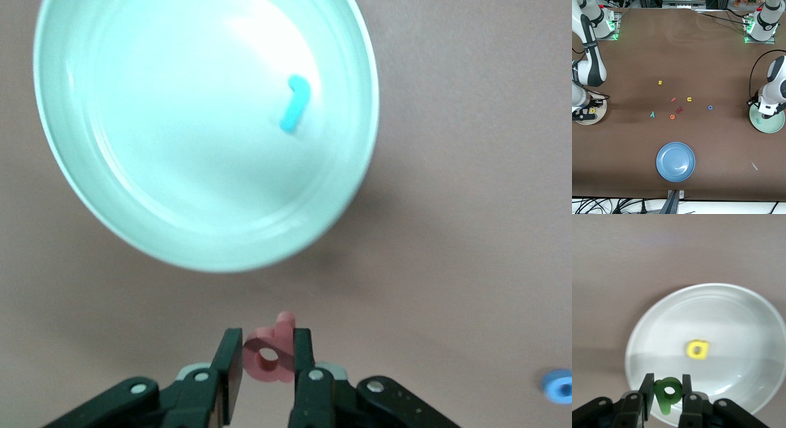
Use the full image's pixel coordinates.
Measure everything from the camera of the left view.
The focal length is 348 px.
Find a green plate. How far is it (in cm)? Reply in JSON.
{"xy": [179, 133], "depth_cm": 21.9}
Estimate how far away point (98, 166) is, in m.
0.223
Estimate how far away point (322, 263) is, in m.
0.243
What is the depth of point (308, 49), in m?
0.194
